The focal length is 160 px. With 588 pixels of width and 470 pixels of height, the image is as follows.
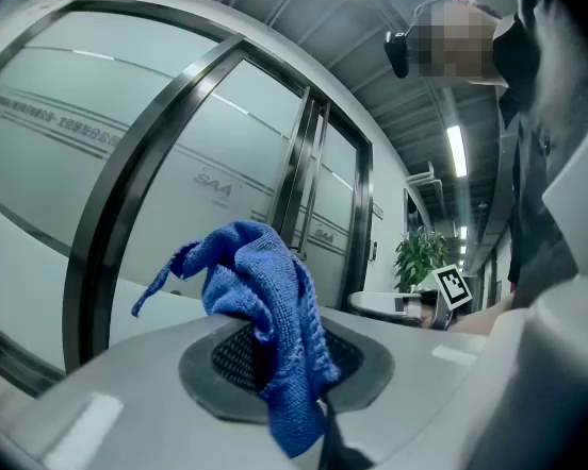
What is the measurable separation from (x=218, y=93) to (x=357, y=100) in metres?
2.048

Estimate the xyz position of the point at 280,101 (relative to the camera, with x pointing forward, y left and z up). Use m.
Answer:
(1.004, 0.085, 1.025)

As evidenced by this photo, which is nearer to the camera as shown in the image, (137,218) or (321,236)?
(137,218)

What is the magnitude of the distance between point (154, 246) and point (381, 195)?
210.0 centimetres

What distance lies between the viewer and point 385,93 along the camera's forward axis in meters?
1.629

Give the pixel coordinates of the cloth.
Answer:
(259,288)

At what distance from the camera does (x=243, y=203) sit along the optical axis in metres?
0.806

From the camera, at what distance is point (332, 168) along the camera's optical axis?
4.291 ft

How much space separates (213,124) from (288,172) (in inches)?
20.89

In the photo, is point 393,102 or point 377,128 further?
point 377,128

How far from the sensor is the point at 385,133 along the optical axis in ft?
7.412

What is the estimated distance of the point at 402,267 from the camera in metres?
1.602

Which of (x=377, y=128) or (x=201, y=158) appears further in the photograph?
(x=377, y=128)

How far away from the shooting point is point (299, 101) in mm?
1133

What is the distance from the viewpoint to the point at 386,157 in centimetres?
205.7

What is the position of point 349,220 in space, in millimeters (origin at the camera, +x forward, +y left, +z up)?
(1401, -501, 126)

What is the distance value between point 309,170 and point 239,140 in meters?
0.541

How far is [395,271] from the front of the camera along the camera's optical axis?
188.7 cm
